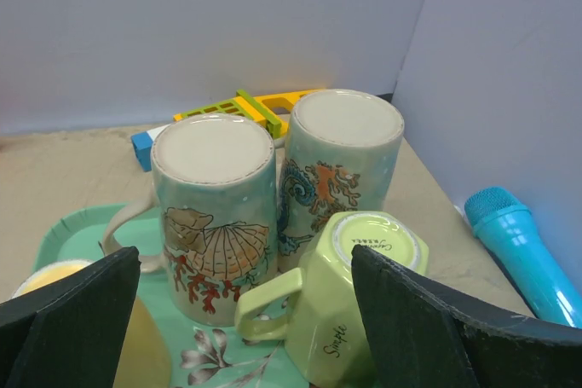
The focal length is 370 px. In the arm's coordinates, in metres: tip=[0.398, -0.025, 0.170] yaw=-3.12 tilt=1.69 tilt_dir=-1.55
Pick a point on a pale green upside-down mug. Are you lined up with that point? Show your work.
Pale green upside-down mug: at (323, 298)
Where the gripper would land, going straight down: below the image
Error right in the image ≈ 0.044 m
Error up in the image ≈ 0.027 m
Image right, in the arm's axes = (cos(yaw), sin(yaw)) = (cos(-3.12), sin(-3.12)) = (-1.000, -0.022)
Image up, in the arm's axes = (-sin(yaw), cos(yaw)) = (0.022, -1.000)
Move = error right × image right + error up × image up = 0.044 × (-1.000, -0.022) + 0.027 × (0.022, -1.000) = (-0.043, -0.028) m
Goal = tip + move = (0.398, -0.025) + (-0.043, -0.028) = (0.355, -0.053) m
Length of the move = √((-0.043)² + (-0.028)²) = 0.051 m
Lined up (within 0.02 m)? 0.051 ≥ 0.02, so no
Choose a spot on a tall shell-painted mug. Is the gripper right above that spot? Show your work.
Tall shell-painted mug: at (218, 222)
Where the gripper would land, going straight down: below the image
Error right in the image ≈ -0.015 m
Error up in the image ≈ 0.063 m
Image right, in the arm's axes = (cos(yaw), sin(yaw)) = (cos(-3.12), sin(-3.12)) = (-1.000, -0.022)
Image up, in the arm's axes = (-sin(yaw), cos(yaw)) = (0.022, -1.000)
Move = error right × image right + error up × image up = -0.015 × (-1.000, -0.022) + 0.063 × (0.022, -1.000) = (0.016, -0.063) m
Goal = tip + move = (0.398, -0.025) + (0.016, -0.063) = (0.414, -0.088) m
Length of the move = √(0.016² + (-0.063)²) = 0.065 m
Lined up (within 0.02 m)? 0.065 ≥ 0.02, so no
